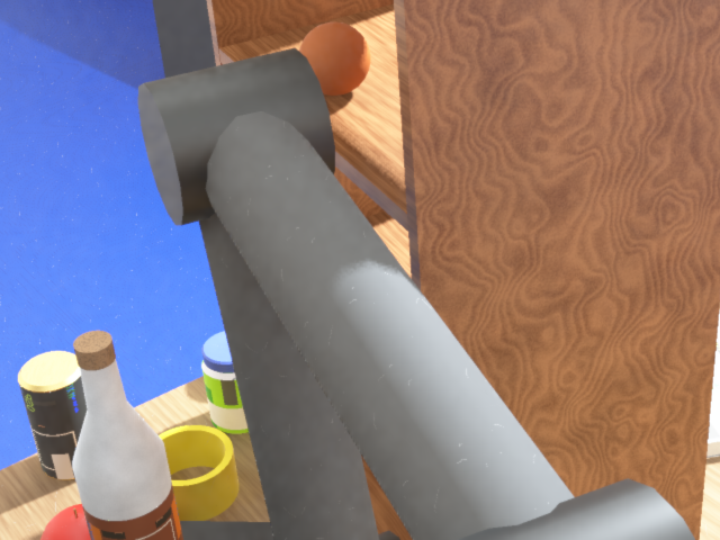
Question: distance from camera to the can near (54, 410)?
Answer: It's about 124.3 cm away.

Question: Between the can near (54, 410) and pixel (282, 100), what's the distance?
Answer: Around 56.6 cm, point to point.

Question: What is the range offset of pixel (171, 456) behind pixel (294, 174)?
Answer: Pixel (171, 456) is farther by 53.8 cm.

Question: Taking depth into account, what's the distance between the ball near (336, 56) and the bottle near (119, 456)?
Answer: That's roughly 35.6 cm.

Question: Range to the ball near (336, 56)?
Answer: 96.2 cm, roughly.

